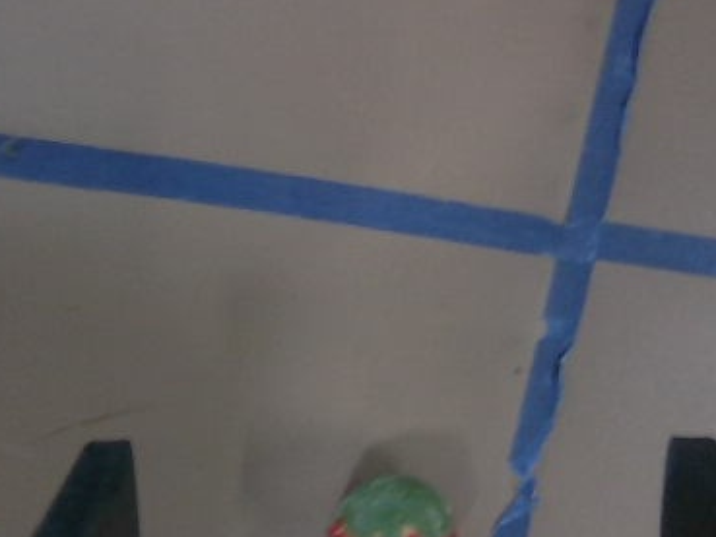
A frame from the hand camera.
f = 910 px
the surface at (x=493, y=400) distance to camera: 9.2 inches
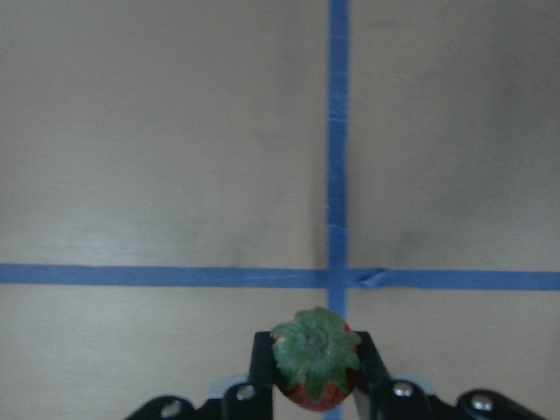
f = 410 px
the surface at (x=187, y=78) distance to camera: 7.3 inches
